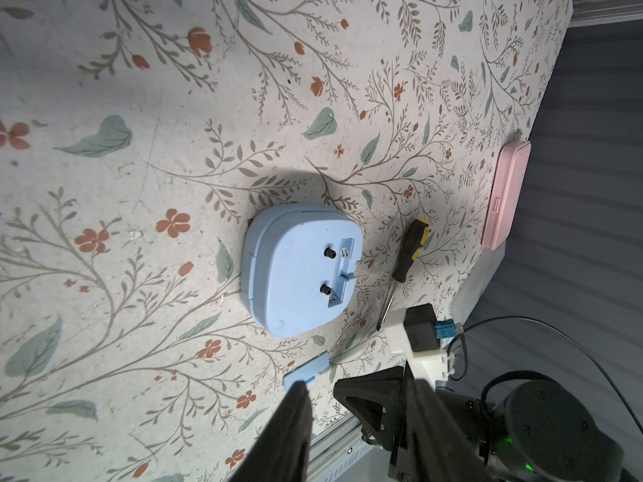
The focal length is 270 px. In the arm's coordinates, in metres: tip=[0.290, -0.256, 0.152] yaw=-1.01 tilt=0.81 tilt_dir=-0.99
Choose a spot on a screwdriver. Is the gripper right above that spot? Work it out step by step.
Screwdriver: at (410, 246)
Spot straight below the gripper: (207, 258)
Gap right in the picture ≈ 0.216 m
Gap up in the picture ≈ -0.064 m (measured in the arm's xy plane; from this camera angle, the point appears above the landing spot)
Picture right, in the arm's axes = (cos(yaw), sin(yaw)) = (cos(-1.01), sin(-1.01)) = (0.532, -0.847)
Picture up, in the arm's axes = (-sin(yaw), cos(yaw)) = (0.847, 0.532)
Move = gap right · picture right + gap up · picture up = 0.216 · (0.532, -0.847) + (-0.064) · (0.847, 0.532) = (0.061, -0.217) m
Target = tip + move = (0.290, -0.256) + (0.061, -0.217) = (0.351, -0.473) m
Length of the move = √(0.061² + (-0.217)²) = 0.225 m
Lined up (within 0.02 m)? 0.225 ≥ 0.02, so no
